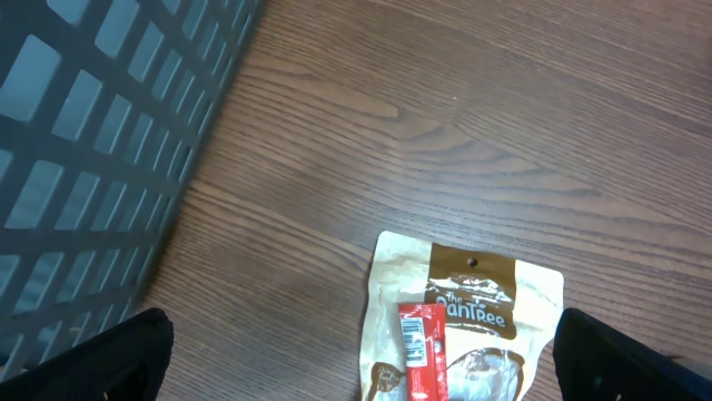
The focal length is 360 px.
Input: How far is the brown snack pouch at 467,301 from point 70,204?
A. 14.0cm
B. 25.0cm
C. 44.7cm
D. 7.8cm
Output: B
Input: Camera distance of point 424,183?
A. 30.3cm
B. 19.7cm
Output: A
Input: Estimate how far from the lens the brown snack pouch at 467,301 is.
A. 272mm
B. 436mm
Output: A
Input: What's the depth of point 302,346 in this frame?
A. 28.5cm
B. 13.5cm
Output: A
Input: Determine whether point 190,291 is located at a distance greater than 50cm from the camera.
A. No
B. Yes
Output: A
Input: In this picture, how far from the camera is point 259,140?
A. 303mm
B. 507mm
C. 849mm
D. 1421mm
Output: A
